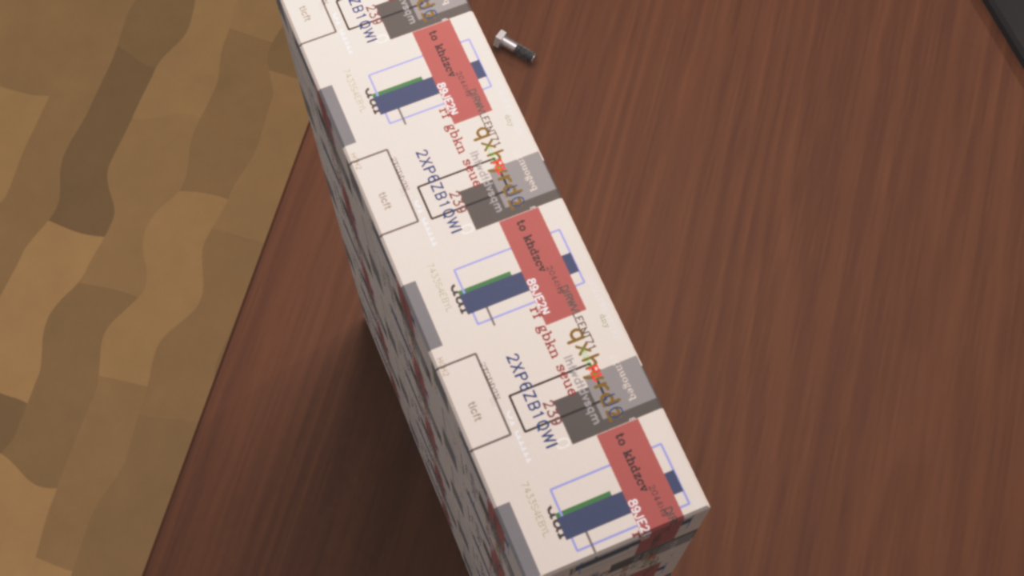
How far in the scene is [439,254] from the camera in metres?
0.379

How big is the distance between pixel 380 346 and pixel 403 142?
25.6 centimetres

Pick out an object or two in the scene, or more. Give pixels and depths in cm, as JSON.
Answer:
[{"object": "bolt", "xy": [514, 46], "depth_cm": 73.5}]

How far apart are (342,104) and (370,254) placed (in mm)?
71

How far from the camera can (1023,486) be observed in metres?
0.655

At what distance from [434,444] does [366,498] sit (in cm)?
15.1

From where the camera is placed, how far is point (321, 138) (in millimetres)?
473

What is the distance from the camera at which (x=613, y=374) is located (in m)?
0.366

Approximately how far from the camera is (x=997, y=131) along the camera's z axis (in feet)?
2.377

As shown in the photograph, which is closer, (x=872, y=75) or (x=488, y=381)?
(x=488, y=381)

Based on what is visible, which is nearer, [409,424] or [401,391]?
[401,391]

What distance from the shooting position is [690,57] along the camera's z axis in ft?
2.432

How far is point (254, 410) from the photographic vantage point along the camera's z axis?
66.8cm

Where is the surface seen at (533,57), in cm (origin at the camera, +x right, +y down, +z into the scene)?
(1.1, -12.2, 73.3)

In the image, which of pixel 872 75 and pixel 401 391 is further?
pixel 872 75

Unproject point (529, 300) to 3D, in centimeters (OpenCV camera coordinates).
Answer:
(0.5, 0.3, 37.4)

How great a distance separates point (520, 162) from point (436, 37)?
4.7cm

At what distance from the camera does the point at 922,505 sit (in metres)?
0.651
